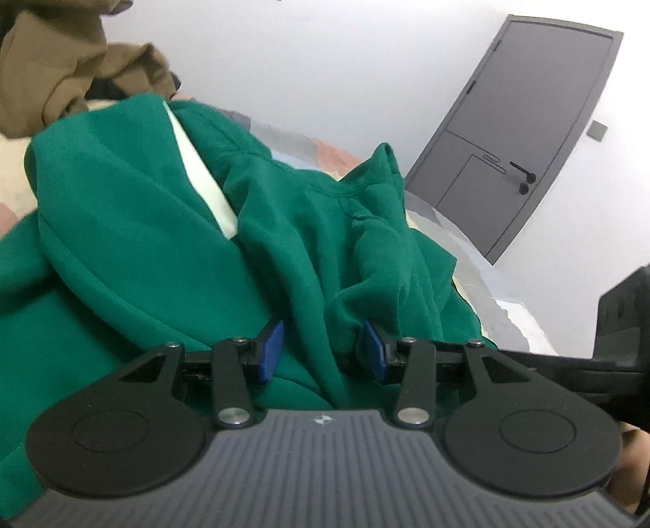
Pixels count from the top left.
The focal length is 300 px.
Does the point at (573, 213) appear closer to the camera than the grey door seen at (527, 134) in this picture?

yes

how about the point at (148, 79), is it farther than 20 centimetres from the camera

yes

